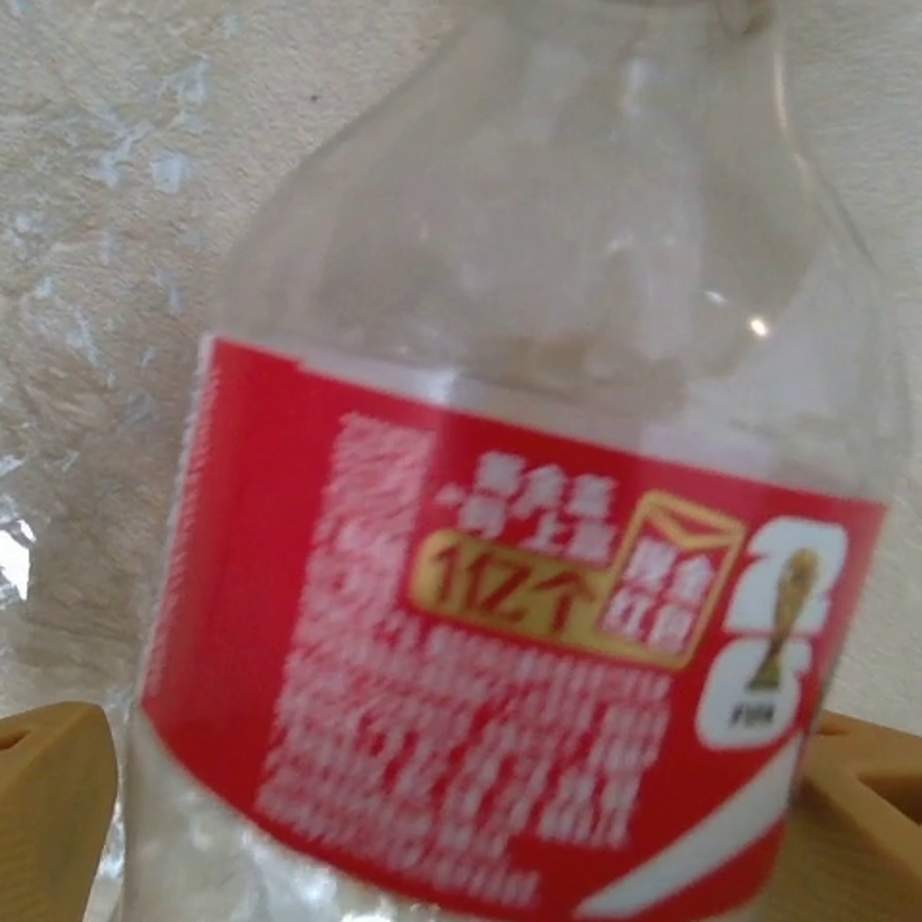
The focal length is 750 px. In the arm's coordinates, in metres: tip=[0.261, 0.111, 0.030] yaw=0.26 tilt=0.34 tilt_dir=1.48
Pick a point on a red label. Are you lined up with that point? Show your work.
Red label: pixel (502, 667)
Where the gripper would land: (382, 674)
Offset right in the picture ~ 0.002 m
Offset up in the picture ~ 0.024 m
Picture right, in the arm's axes = (cos(yaw), sin(yaw)) = (cos(0.26), sin(0.26)) = (0.966, 0.257)
Picture up, in the arm's axes = (-sin(yaw), cos(yaw)) = (-0.257, 0.966)
Move = offset right * picture right + offset up * picture up = 0.002 * (0.966, 0.257) + 0.024 * (-0.257, 0.966) = (-0.004, 0.024) m
Goal = tip + move = (0.261, 0.111) + (-0.004, 0.024) = (0.257, 0.135) m
Distance to move = sqrt((-0.004)**2 + 0.024**2) = 0.024 m
Lined up (within 0.02 m)? 0.024 >= 0.02, so no
